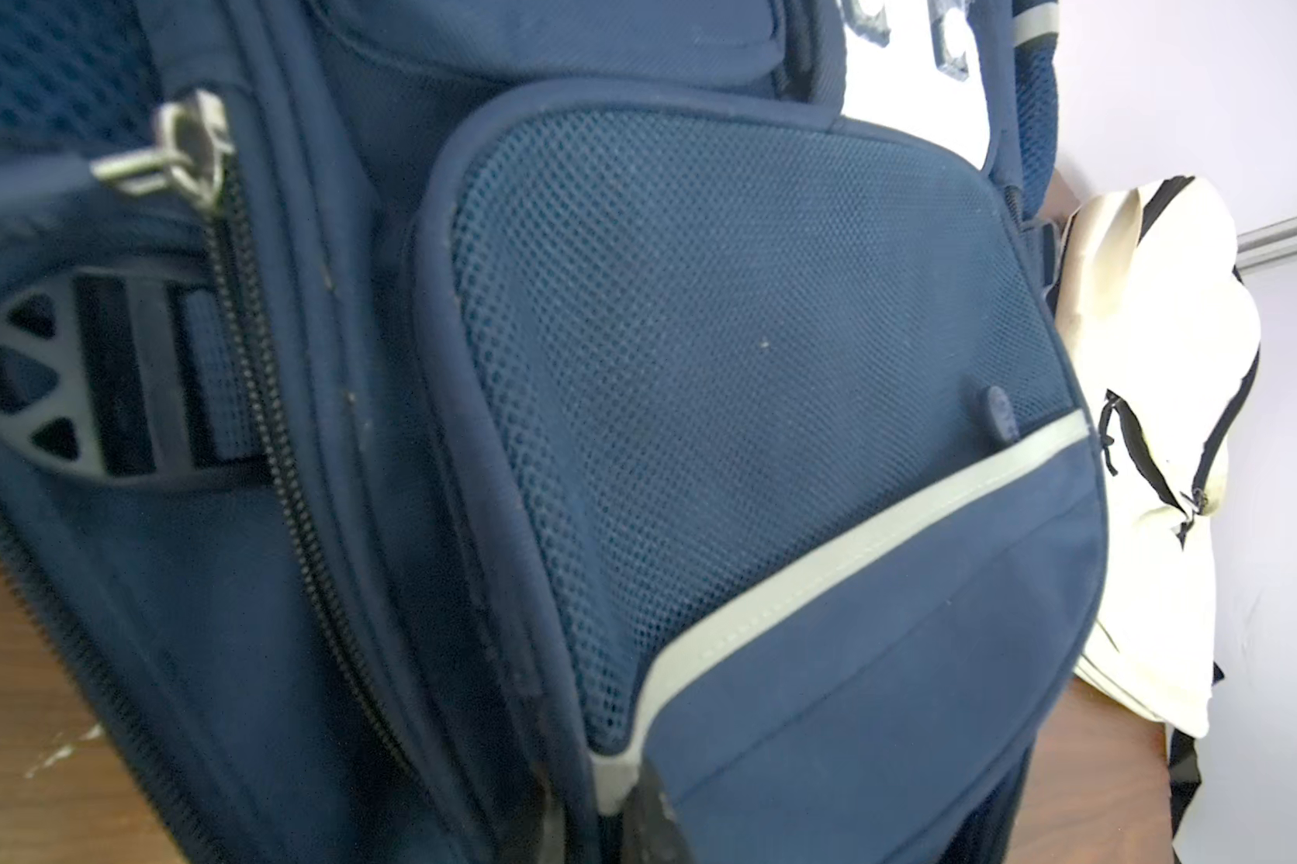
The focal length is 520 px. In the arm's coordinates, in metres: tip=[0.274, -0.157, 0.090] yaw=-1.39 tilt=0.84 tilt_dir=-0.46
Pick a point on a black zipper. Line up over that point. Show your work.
Black zipper: pixel (230, 236)
Where the gripper would land: (582, 739)
Error right in the picture ≈ -0.060 m
Error up in the picture ≈ 0.072 m
Picture right, in the arm's axes = (cos(yaw), sin(yaw)) = (cos(-1.39), sin(-1.39)) = (0.180, -0.984)
Picture up, in the arm's axes = (-sin(yaw), cos(yaw)) = (0.984, 0.180)
Move = error right × picture right + error up × picture up = -0.060 × (0.180, -0.984) + 0.072 × (0.984, 0.180) = (0.060, 0.072) m
New position = tip + move = (0.274, -0.157) + (0.060, 0.072) = (0.334, -0.085) m
Length of the move = √(0.060² + 0.072²) = 0.094 m
Lined up before moving (within 0.02 m)? 0.094 ≥ 0.02, so no
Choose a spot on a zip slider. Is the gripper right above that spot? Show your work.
Zip slider: pixel (184, 165)
Where the gripper would land: (582, 739)
Error right in the picture ≈ -0.066 m
Error up in the picture ≈ 0.080 m
Picture right, in the arm's axes = (cos(yaw), sin(yaw)) = (cos(-1.39), sin(-1.39)) = (0.180, -0.984)
Picture up, in the arm's axes = (-sin(yaw), cos(yaw)) = (0.984, 0.180)
Move = error right × picture right + error up × picture up = -0.066 × (0.180, -0.984) + 0.080 × (0.984, 0.180) = (0.067, 0.079) m
New position = tip + move = (0.274, -0.157) + (0.067, 0.079) = (0.341, -0.078) m
Length of the move = √(0.067² + 0.079²) = 0.104 m
Lined up (within 0.02 m)? 0.104 ≥ 0.02, so no
